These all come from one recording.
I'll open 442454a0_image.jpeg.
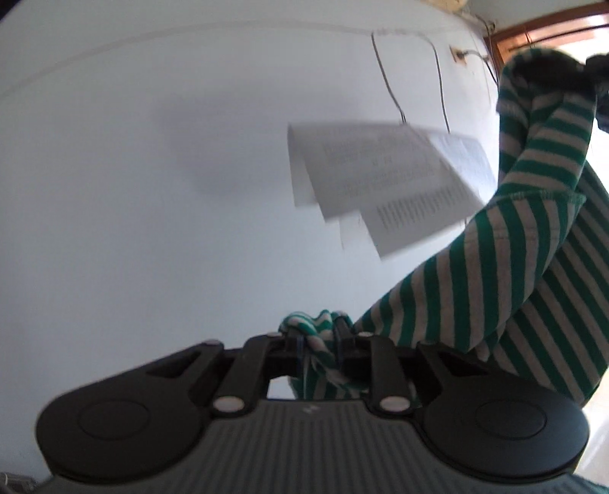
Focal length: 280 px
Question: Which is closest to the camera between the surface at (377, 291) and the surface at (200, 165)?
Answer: the surface at (200, 165)

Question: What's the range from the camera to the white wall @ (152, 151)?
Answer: 47.9cm

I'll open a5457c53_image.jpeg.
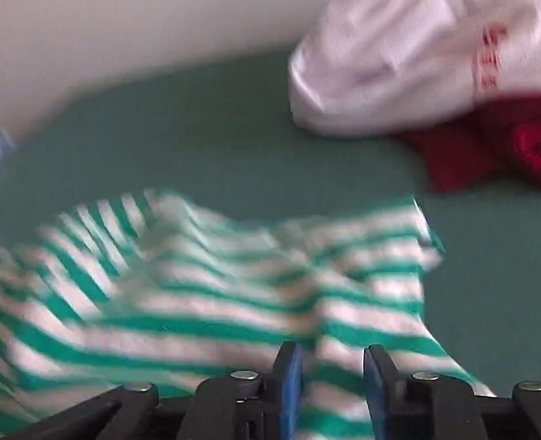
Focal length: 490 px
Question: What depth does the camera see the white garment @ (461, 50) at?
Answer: 30.2cm

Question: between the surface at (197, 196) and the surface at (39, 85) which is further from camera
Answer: the surface at (39, 85)

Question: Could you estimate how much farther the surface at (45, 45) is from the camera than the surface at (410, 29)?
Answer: 33.4cm

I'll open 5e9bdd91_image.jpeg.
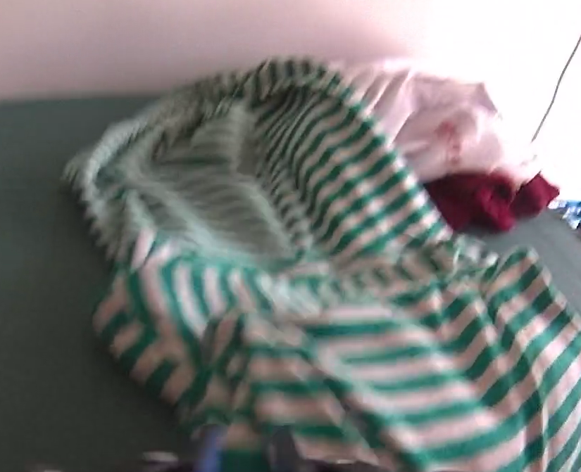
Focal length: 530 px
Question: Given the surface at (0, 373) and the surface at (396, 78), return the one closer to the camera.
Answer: the surface at (0, 373)

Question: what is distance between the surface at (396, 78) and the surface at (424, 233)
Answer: 19.7cm

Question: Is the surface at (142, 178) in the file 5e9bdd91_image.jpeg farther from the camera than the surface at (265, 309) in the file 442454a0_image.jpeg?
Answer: no

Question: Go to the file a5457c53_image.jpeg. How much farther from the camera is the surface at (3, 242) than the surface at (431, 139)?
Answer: 8.7cm

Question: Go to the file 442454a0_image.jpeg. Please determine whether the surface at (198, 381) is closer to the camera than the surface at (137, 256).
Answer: yes

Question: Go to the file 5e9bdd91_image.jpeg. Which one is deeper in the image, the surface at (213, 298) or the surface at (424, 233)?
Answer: the surface at (424, 233)

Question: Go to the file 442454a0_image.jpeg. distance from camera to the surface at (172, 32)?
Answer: 44.7cm

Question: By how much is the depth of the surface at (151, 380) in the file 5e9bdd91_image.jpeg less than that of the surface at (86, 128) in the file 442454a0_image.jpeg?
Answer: 14.8cm

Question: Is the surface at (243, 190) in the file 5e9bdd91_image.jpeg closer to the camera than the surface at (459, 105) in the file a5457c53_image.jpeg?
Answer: no

